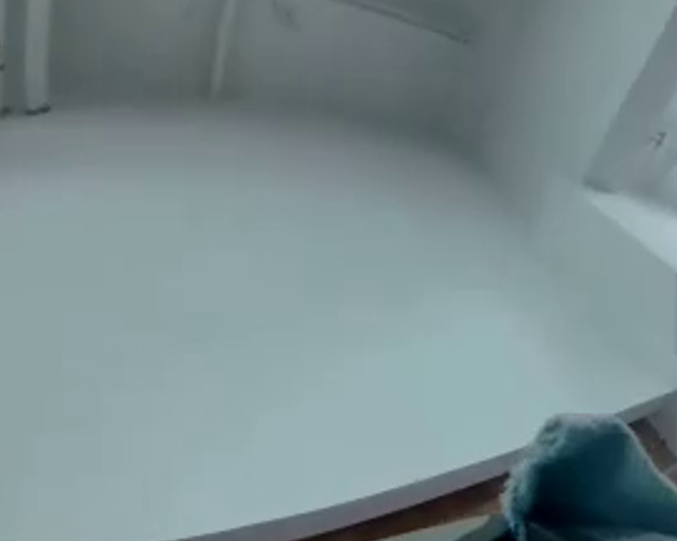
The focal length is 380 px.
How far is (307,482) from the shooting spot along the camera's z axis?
0.435 meters

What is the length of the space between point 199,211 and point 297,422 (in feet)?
1.927

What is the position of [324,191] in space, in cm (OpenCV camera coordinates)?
(-4.3, -21.8, 110.6)

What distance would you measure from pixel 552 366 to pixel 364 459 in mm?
425

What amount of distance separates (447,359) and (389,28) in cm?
164.3

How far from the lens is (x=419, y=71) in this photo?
1807 mm

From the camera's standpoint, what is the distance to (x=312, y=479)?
438 millimetres

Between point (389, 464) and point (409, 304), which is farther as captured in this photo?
point (409, 304)

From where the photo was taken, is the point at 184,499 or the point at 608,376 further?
the point at 608,376

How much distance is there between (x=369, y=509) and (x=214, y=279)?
477 mm

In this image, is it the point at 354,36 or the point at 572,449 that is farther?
the point at 354,36

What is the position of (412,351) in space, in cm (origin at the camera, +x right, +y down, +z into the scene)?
(12.0, 13.9, 63.5)

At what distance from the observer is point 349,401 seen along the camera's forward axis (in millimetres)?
538

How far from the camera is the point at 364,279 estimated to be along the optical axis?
0.794 m

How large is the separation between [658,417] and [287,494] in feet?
2.852

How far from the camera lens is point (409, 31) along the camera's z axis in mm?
1684

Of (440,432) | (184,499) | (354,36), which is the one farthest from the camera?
(354,36)

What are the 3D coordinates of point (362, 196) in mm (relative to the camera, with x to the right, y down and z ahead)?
(62, -213, 1128)

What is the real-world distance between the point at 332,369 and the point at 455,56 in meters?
1.628

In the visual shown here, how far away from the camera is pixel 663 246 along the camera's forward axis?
729mm

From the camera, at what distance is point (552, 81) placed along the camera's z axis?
1.104 m

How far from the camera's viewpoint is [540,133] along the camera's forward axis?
1.169 metres

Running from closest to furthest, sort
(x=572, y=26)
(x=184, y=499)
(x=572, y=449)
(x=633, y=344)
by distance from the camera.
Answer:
(x=572, y=449) → (x=184, y=499) → (x=633, y=344) → (x=572, y=26)
